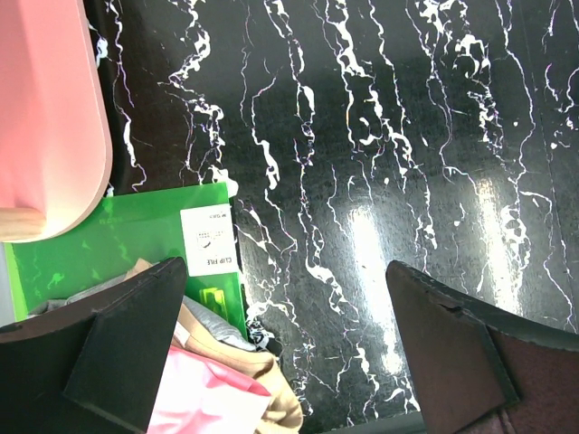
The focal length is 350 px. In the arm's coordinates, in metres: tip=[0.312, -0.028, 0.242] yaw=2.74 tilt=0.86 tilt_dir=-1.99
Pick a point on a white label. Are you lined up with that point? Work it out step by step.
White label: at (208, 225)
Spot straight below the gripper: (283, 237)
Offset right in the picture ≈ -0.078 m
Offset up in the picture ≈ 0.012 m
Picture right, in the arm's axes = (cos(yaw), sin(yaw)) = (cos(2.74), sin(2.74)) = (-0.920, 0.391)
Picture up, in the arm's axes = (-sin(yaw), cos(yaw)) = (-0.391, -0.920)
Move = offset right × picture right + offset up × picture up = -0.078 × (-0.920, 0.391) + 0.012 × (-0.391, -0.920) = (0.067, -0.042) m
New position = tip + move = (0.312, -0.028) + (0.067, -0.042) = (0.379, -0.070) m
Length of the move = √(0.067² + (-0.042)²) = 0.079 m
Lined up (within 0.02 m)? 0.079 ≥ 0.02, so no
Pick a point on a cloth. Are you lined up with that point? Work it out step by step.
Cloth: at (204, 397)
Spot straight below the gripper: (283, 237)
Offset right in the picture ≈ -0.068 m
Offset up in the picture ≈ -0.135 m
Picture right, in the arm's axes = (cos(yaw), sin(yaw)) = (cos(2.74), sin(2.74)) = (-0.920, 0.391)
Picture up, in the arm's axes = (-sin(yaw), cos(yaw)) = (-0.391, -0.920)
Move = offset right × picture right + offset up × picture up = -0.068 × (-0.920, 0.391) + (-0.135) × (-0.391, -0.920) = (0.115, 0.098) m
New position = tip + move = (0.312, -0.028) + (0.115, 0.098) = (0.427, 0.070) m
Length of the move = √(0.115² + 0.098²) = 0.151 m
Lined up (within 0.02 m)? 0.151 ≥ 0.02, so no
